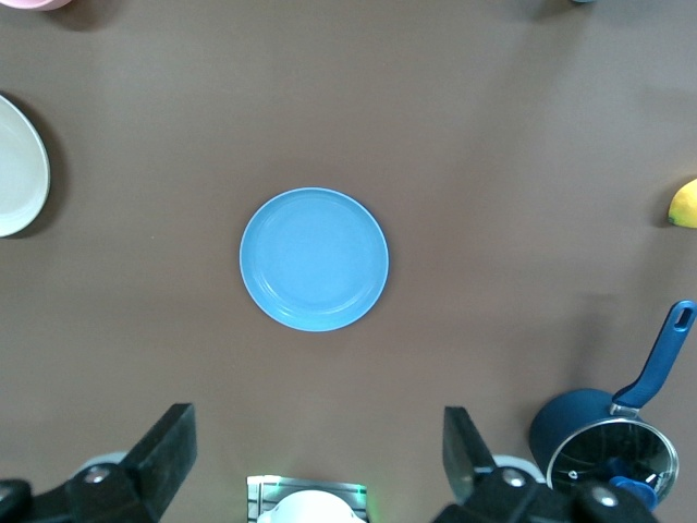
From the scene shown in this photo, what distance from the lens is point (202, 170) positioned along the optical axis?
1.835 feet

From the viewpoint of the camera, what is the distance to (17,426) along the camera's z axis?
671 millimetres

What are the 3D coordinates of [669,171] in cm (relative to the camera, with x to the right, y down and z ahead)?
(41.0, -11.8, 53.9)

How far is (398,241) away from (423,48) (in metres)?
0.242

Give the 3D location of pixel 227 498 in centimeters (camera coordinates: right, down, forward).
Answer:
(-20.6, 39.1, 69.5)

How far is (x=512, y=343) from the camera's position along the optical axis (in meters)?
0.606

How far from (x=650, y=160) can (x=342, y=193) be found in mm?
399

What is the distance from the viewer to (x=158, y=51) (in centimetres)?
52.4

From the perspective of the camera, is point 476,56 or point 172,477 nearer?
point 172,477

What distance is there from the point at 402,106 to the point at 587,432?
0.489 meters

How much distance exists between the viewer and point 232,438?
2.177ft

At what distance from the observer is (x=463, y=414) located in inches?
5.35

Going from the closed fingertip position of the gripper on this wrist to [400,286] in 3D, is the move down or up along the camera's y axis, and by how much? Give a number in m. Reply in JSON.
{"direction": "up", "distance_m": 0.028}

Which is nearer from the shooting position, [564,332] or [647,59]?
[647,59]

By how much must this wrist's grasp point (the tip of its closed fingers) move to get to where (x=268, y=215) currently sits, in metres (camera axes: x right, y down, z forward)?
(-0.100, -0.124, 0.401)

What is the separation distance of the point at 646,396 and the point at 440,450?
294 mm

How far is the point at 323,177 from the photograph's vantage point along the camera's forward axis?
1.823ft

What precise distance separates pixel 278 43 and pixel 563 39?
1.139ft

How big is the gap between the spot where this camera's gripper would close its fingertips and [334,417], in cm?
51.6

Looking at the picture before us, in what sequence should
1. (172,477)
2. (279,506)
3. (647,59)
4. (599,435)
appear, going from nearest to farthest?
(172,477) → (647,59) → (599,435) → (279,506)

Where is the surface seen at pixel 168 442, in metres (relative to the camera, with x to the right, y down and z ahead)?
(-0.056, 0.055, 0.127)

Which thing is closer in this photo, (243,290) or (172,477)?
(172,477)

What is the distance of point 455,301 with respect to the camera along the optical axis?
593 millimetres

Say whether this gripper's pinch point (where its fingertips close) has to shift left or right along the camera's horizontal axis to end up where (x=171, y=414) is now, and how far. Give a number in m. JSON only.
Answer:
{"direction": "left", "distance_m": 0.048}

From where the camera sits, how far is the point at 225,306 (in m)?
0.607

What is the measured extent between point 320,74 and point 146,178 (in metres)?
0.270

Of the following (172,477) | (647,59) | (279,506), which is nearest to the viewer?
(172,477)
